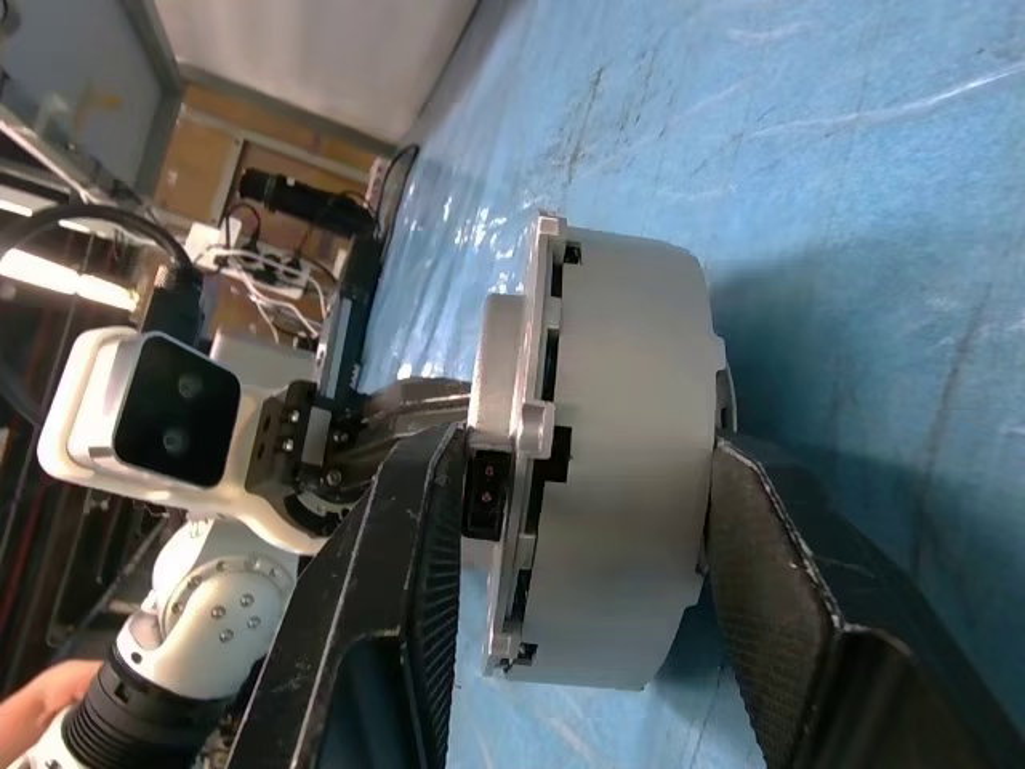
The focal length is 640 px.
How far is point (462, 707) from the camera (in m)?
0.227
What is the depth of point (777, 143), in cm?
15.1
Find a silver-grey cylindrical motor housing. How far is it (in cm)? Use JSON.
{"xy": [615, 465], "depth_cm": 9.8}
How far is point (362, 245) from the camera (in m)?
0.895
